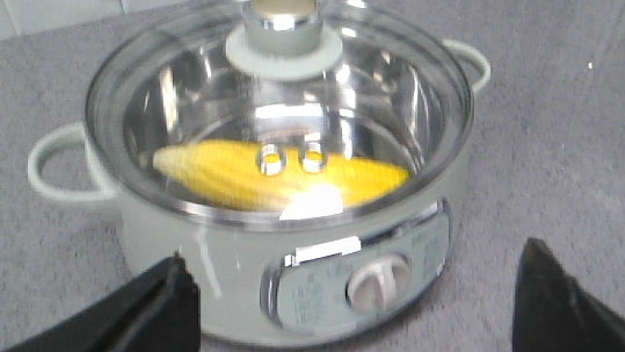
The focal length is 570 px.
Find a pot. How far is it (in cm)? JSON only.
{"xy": [292, 246], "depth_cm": 28.6}
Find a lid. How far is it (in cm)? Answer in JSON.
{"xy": [305, 84], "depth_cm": 32.4}
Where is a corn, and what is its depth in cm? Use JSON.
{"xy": [220, 170], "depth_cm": 37.0}
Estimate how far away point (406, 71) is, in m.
0.411
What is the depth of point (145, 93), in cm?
37.3
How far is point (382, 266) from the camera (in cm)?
30.4
